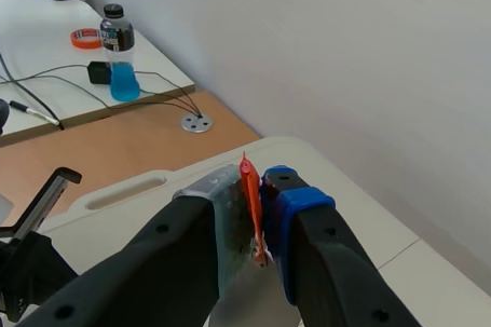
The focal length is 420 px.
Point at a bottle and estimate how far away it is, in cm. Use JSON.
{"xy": [118, 68], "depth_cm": 98.1}
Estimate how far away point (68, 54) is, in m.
1.119
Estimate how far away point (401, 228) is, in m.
0.546
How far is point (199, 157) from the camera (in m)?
0.915
